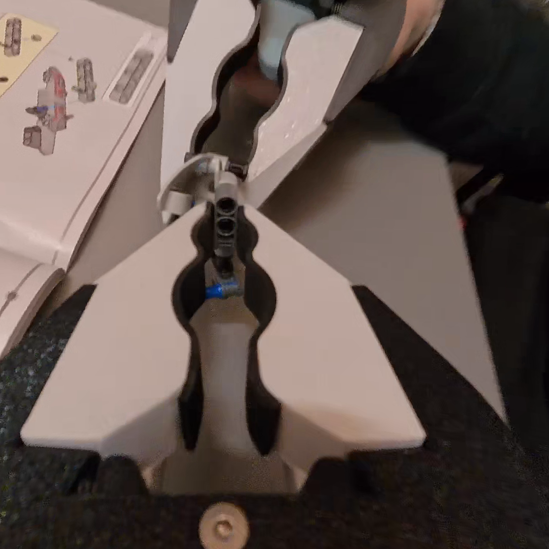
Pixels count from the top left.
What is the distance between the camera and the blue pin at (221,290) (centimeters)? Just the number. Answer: 15.1
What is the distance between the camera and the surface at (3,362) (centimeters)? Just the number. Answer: 7.2
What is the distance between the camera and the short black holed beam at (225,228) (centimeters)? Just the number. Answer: 13.4
